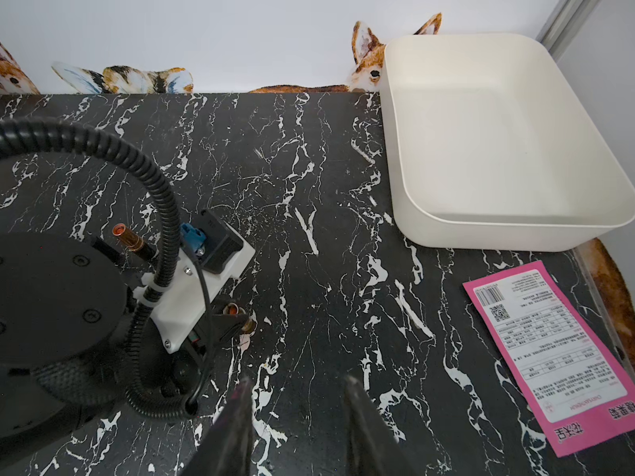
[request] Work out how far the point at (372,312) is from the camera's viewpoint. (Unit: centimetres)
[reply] 33.4 centimetres
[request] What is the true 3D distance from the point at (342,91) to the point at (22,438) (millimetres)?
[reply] 576 millimetres
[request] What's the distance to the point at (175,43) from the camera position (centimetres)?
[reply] 49.1 centimetres
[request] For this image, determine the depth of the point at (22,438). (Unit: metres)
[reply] 0.106 metres
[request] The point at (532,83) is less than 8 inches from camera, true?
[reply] no
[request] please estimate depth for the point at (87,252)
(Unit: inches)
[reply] 4.5 inches
